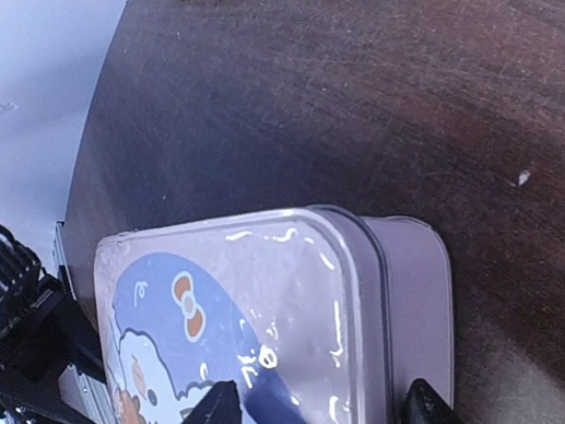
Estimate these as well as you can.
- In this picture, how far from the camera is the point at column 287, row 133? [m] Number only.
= 0.188
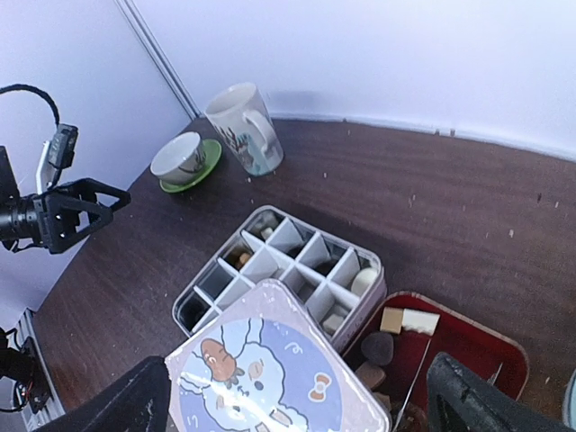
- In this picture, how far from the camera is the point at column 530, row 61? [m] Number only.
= 0.284
